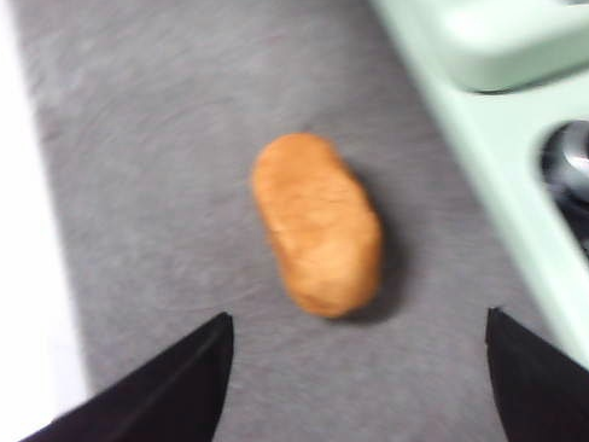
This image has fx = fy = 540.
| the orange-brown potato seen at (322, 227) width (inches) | 2 |
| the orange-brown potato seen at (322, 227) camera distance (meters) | 0.24 |
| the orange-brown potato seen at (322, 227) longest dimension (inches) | 3 |
